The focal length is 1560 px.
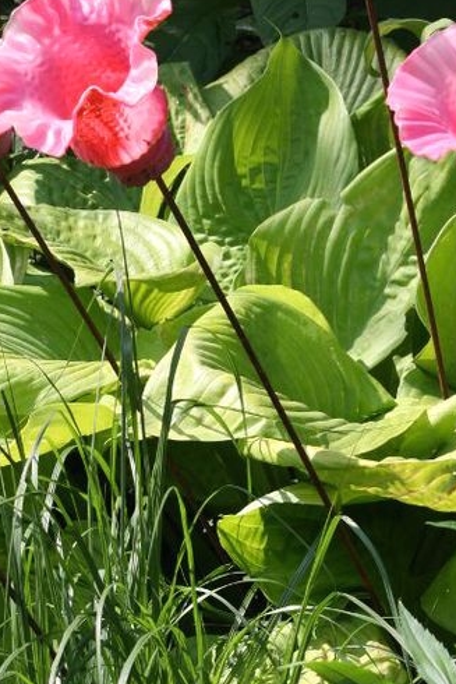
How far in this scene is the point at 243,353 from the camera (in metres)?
2.02

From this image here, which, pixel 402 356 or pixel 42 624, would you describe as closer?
pixel 42 624

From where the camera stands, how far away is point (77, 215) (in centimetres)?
229

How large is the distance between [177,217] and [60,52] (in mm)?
191

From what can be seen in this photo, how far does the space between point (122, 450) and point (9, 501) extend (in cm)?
16

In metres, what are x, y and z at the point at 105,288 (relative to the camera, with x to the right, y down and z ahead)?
(-0.18, -0.08, 2.25)

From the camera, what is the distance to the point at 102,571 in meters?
1.55

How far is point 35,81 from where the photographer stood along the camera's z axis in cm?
148

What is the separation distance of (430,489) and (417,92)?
1.44ft

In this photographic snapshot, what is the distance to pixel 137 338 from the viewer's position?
81.0 inches

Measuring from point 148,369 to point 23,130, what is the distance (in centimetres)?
58

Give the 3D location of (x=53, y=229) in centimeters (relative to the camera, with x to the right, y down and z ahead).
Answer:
(-25, -16, 226)

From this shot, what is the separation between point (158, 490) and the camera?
1511mm

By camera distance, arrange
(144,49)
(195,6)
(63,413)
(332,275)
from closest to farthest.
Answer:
(144,49) → (63,413) → (332,275) → (195,6)

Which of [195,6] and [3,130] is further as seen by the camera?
[195,6]

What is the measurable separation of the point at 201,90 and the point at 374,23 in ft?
2.84

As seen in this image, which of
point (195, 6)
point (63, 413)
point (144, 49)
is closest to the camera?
point (144, 49)

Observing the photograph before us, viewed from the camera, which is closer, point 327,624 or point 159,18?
point 159,18

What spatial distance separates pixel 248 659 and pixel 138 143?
1.66ft

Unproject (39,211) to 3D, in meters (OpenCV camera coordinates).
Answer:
(-0.27, -0.19, 2.28)

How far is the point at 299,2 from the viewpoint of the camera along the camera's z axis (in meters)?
2.98

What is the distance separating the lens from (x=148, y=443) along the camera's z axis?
200 centimetres

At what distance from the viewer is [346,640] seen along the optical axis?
1.70m
